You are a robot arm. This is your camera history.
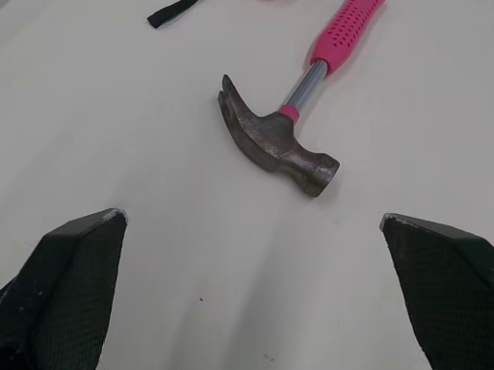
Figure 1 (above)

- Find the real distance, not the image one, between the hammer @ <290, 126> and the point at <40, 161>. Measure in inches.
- 4.7 inches
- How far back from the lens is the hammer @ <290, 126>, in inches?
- 7.5 inches
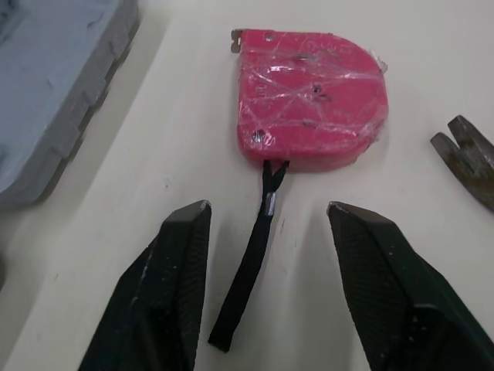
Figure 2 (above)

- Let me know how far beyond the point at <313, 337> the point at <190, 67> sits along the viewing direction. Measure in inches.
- 1.7 inches
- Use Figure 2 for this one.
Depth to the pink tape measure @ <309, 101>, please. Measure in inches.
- 4.7 inches
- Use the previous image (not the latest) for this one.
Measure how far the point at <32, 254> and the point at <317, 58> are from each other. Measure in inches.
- 7.7 inches
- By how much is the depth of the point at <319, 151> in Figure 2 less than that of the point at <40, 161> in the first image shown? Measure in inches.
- 2.1 inches
